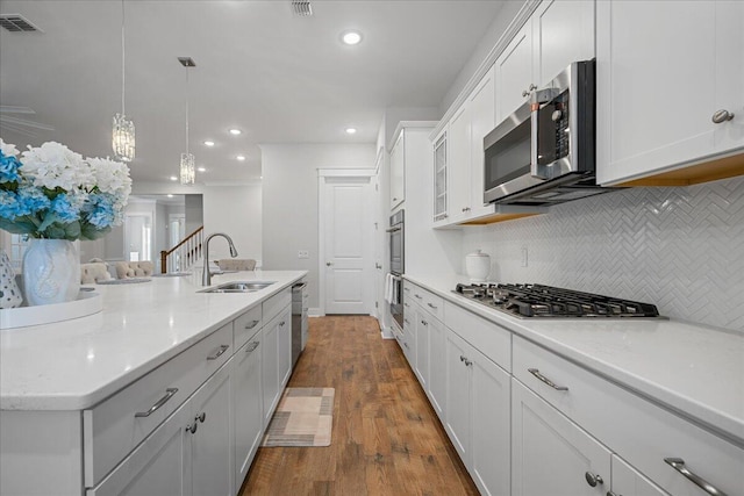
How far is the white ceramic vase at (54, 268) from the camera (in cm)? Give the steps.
Edge pixels: (51, 239), (51, 304)
Actual span ≈ 21.3 cm
Apparent span = 304 - 239 = 65 px
Focal length ≈ 350 px
Distance = focal length * actual span / apparent span = 350 * 21.3 / 65 = 114.7 cm
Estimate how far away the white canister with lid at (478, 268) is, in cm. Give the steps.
Edge pixels: (478, 250), (478, 282)
Actual span ≈ 23.8 cm
Apparent span = 282 - 250 = 32 px
Distance = focal length * actual span / apparent span = 350 * 23.8 / 32 = 260.3 cm
